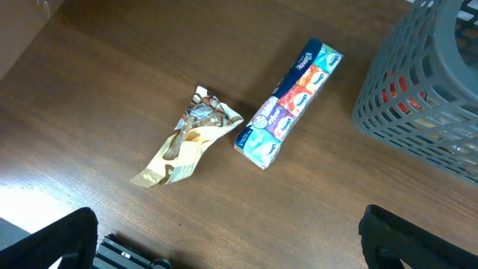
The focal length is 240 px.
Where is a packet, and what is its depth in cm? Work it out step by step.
Position in the image: (210, 119)
Edges: (163, 184), (221, 102)
Size in pixels = √((221 − 163)² + (184 − 102)²) = 100 px
Actual size ≈ 17.7 cm
Distance from the camera = focal length × actual size ÷ size in pixels = 240 × 17.7 ÷ 100 = 42.5 cm
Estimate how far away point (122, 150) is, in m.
0.47
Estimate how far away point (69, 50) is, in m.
0.51
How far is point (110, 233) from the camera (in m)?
0.44
